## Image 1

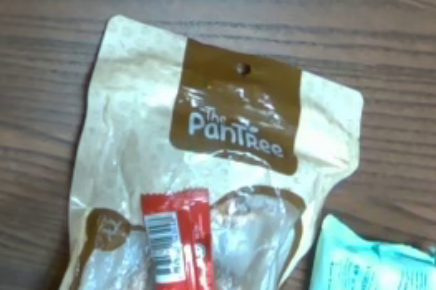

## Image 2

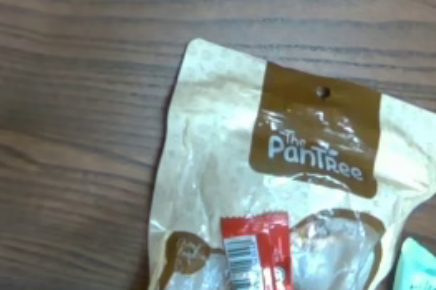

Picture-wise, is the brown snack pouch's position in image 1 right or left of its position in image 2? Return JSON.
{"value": "left"}

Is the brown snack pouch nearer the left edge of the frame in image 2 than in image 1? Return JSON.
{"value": "no"}

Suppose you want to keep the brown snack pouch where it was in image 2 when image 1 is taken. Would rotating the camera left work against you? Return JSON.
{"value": "no"}

